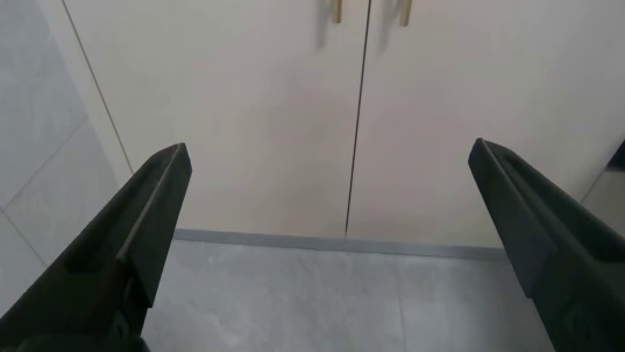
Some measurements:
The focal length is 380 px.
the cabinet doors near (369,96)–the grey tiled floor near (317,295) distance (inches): 18.5
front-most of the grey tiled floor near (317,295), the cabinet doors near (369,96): cabinet doors
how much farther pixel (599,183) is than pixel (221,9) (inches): 7.0
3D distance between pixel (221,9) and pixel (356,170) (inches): 13.0
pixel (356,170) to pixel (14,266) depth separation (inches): 7.7
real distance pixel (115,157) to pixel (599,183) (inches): 32.6
